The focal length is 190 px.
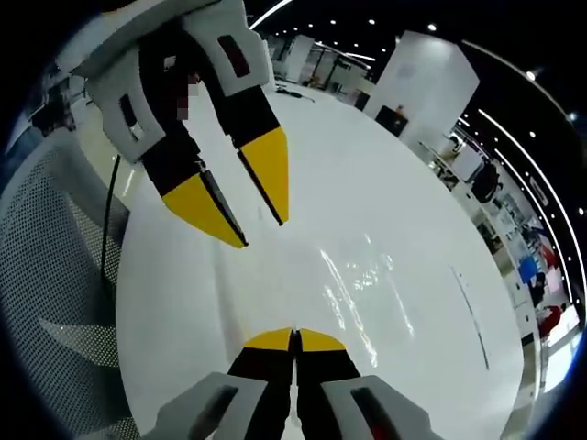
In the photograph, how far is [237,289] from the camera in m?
0.18

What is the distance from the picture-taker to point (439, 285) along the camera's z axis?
0.28 m

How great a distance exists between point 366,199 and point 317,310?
249 millimetres

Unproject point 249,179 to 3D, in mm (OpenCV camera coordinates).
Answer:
(-70, -80, 279)

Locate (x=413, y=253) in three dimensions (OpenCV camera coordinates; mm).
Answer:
(216, 39, 304)

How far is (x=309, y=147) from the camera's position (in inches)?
16.45

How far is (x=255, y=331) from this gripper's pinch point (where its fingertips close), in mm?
66

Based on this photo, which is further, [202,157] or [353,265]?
[202,157]

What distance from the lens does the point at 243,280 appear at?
0.602ft

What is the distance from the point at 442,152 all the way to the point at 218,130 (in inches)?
98.86

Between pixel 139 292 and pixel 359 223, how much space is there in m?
0.31

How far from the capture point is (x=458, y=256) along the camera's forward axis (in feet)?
1.24

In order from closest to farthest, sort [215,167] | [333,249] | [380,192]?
1. [333,249]
2. [215,167]
3. [380,192]

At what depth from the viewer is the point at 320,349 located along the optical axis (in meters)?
0.08

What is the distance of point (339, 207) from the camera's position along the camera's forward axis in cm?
30.8

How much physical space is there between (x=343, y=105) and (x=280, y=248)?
1.25 metres

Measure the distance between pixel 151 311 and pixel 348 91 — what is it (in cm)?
573.5

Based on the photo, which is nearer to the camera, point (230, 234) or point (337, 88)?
point (230, 234)

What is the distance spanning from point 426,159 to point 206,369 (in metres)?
2.78

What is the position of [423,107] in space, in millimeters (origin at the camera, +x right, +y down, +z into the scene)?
(1589, -1547, 1616)

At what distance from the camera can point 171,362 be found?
110 millimetres

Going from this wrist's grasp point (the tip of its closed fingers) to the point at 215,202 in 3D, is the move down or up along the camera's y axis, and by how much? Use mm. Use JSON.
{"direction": "up", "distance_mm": 69}

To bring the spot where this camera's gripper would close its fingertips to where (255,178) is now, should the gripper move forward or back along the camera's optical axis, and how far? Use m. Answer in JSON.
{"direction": "back", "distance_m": 0.045}

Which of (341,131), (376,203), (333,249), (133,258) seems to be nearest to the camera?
(133,258)

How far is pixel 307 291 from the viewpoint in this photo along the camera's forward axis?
19.9cm

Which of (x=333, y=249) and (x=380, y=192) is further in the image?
(x=380, y=192)

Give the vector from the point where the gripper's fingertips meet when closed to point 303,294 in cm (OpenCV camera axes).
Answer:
(-0.3, 1.1, 6.7)
